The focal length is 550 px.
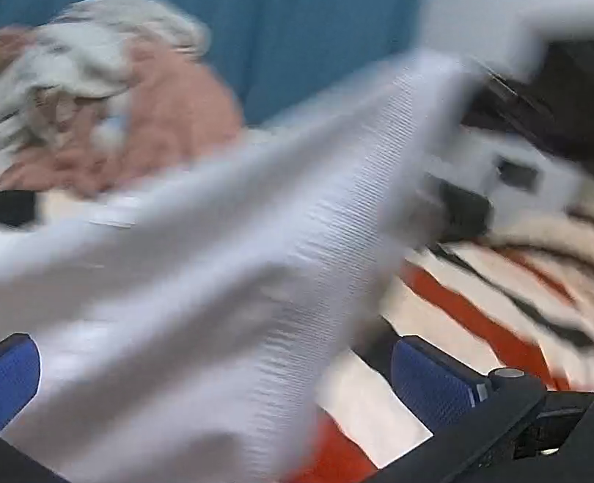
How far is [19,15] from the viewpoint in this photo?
1.33 metres

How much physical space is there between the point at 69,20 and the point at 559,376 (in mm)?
1316

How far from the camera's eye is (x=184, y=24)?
1307 mm

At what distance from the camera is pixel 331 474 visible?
1.164 feet

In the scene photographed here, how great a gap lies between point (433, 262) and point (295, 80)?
1.15 m

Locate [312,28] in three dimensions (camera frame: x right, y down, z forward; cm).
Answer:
(7.1, -75.9, 187.2)

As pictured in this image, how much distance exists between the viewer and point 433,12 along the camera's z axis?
2.10m

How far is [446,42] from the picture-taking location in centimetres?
205.1

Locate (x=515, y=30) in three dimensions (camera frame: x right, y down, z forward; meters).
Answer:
(0.815, -0.738, 1.767)

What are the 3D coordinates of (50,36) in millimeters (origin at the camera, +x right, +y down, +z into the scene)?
(-559, -474, 1110)

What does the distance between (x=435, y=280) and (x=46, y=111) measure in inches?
33.57

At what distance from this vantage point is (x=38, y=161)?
1.10 m

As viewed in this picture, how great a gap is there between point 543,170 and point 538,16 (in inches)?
21.56

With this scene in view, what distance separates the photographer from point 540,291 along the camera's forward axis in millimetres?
952

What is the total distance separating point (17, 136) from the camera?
1083mm

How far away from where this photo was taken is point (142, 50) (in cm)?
115.3

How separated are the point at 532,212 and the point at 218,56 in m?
1.16

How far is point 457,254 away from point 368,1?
4.232ft
